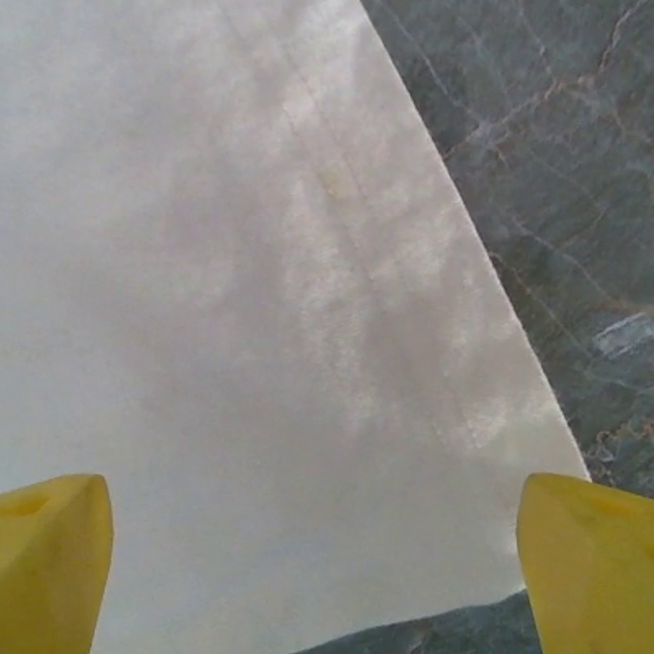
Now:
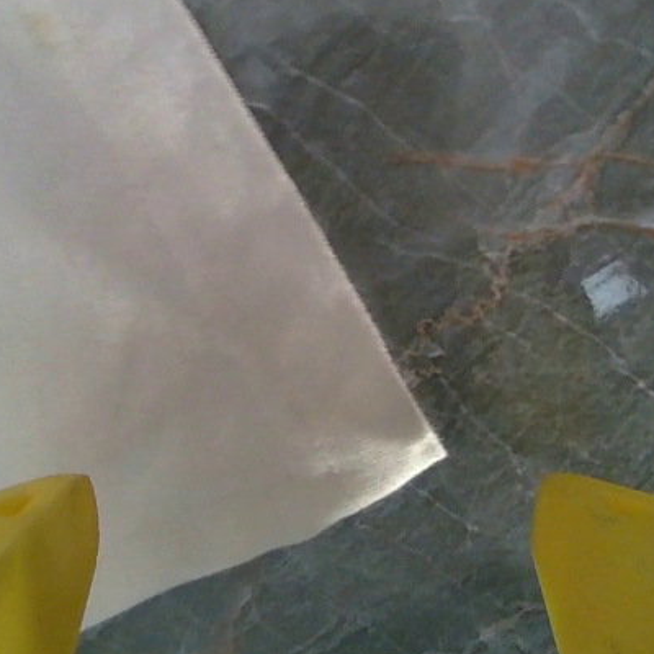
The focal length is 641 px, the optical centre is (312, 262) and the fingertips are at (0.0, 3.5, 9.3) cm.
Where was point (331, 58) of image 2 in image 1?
[557, 224]
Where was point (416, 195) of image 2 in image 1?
[610, 335]
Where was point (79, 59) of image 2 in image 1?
[362, 211]
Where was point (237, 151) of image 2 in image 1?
[479, 293]
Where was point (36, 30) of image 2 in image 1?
[331, 186]
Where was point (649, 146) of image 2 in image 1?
out of view
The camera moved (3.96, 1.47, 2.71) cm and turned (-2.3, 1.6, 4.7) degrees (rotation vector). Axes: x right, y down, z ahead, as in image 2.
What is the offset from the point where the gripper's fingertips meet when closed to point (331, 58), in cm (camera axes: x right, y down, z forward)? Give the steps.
Match in image 1: (557, 224)
Lens distortion: small
With the camera's turn undone = (557, 224) rotated by (2.3, -1.6, -4.7) degrees = (533, 180)
Shift in x = 533 - 331 = 202 px
Pixels from centre = 533 - 312 = 221 px
Depth = (focal length × move right - pixels from centre × move ahead) / shift = (641 × 3.96 - 221 × 2.71) / 202 = (2538.36 - 598.91) / 202 = 1939.45 / 202 = 9.6 cm
Right of the camera = (x - centre x) × depth / focal length = (331 - 312) × 9.6 / 641 = 0.3 cm
Down from the camera = (y - centre y) × depth / focal length = (58 - 262) × 9.6 / 641 = -3.1 cm
Offset = (right, down, depth) - fingertips = (0.3, -3.1, 9.6) - (0.0, 3.5, 9.3) = (0.3, -6.6, 0.3) cm
Between the fingers? no
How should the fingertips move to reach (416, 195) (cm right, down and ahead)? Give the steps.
Match in image 1: (610, 335)
Lens distortion: small
With the camera's turn undone = (610, 335) rotated by (2.3, -1.6, -4.7) degrees = (592, 285)
Shift in x = 592 - 416 = 176 px
Pixels from centre = 592 - 312 = 280 px
Depth = (focal length × move right - pixels from centre × move ahead) / shift = (641 × 3.96 - 280 × 2.71) / 176 = (2538.36 - 758.8) / 176 = 1779.56 / 176 = 10.1 cm
Right of the camera = (x - centre x) × depth / focal length = (416 - 312) × 10.1 / 641 = 1.6 cm
Down from the camera = (y - centre y) × depth / focal length = (195 - 262) × 10.1 / 641 = -1.1 cm
Offset = (right, down, depth) - fingertips = (1.6, -1.1, 10.1) - (0.0, 3.5, 9.3) = (1.6, -4.6, 0.8) cm
Between the fingers? no
